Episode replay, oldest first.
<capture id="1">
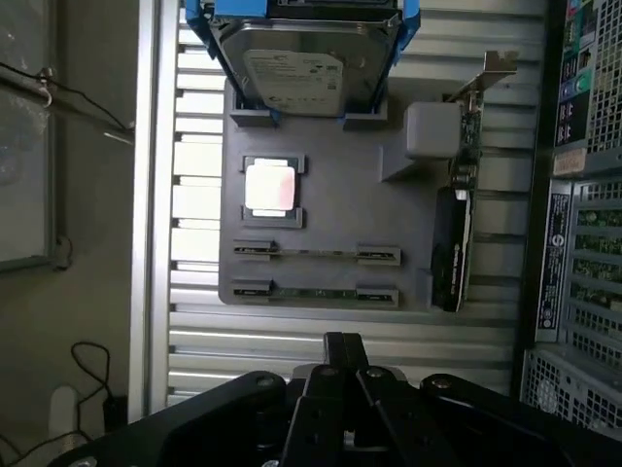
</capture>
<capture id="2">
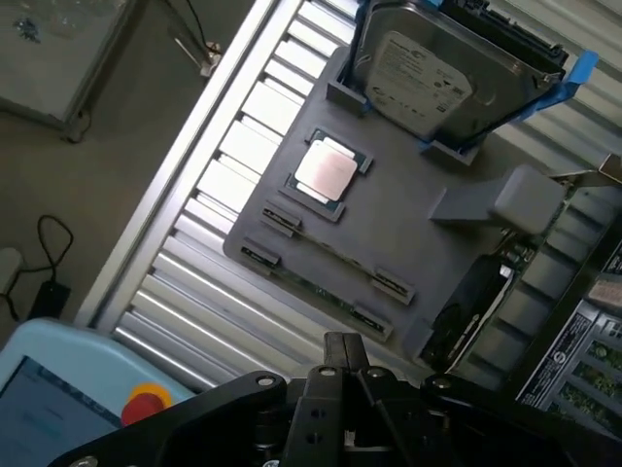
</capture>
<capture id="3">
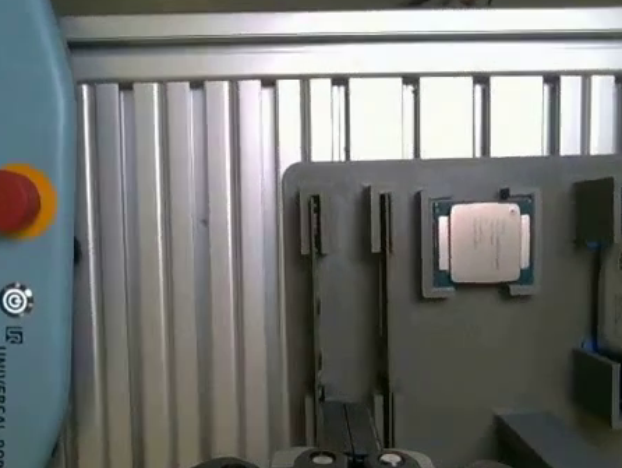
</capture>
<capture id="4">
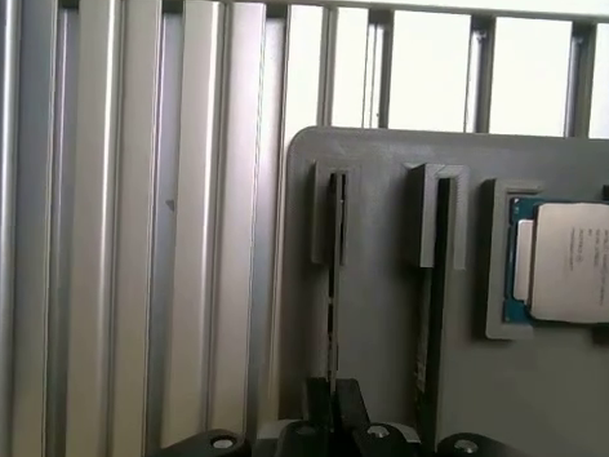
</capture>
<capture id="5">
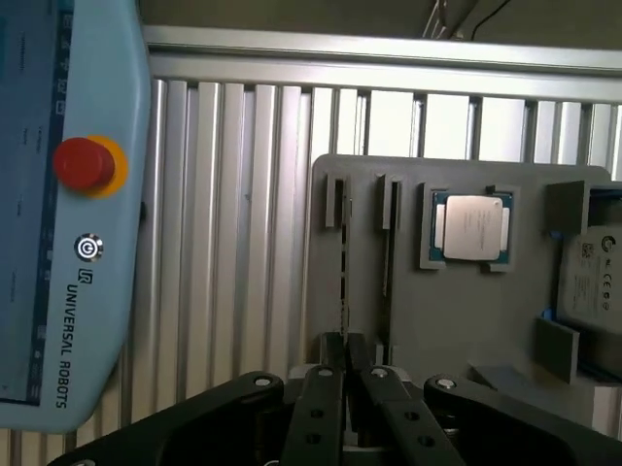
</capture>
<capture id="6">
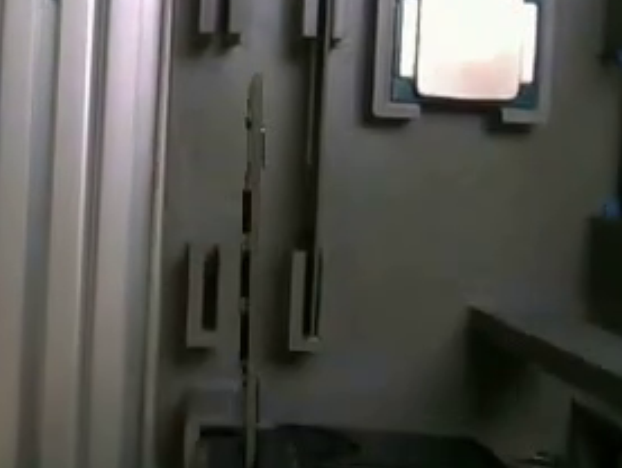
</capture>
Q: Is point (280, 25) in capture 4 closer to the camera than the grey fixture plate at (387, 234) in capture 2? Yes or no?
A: yes
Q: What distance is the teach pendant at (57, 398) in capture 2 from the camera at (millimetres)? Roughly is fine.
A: 311 millimetres
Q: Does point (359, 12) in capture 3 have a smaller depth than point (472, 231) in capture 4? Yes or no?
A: no
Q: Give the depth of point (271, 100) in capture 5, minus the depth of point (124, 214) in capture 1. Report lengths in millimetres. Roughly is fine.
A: -949 millimetres
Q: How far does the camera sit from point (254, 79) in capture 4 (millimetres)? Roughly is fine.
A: 199 millimetres
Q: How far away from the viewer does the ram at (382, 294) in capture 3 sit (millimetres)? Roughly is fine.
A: 290 millimetres
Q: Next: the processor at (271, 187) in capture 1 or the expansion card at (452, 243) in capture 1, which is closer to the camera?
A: the expansion card
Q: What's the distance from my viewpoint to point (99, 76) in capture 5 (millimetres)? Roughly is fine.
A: 226 millimetres
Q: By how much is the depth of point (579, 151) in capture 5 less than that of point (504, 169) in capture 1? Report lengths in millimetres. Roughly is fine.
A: 73 millimetres
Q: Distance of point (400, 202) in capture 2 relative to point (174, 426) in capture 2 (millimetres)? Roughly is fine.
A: 279 millimetres
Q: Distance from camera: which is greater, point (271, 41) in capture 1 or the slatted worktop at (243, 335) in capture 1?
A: the slatted worktop at (243, 335) in capture 1
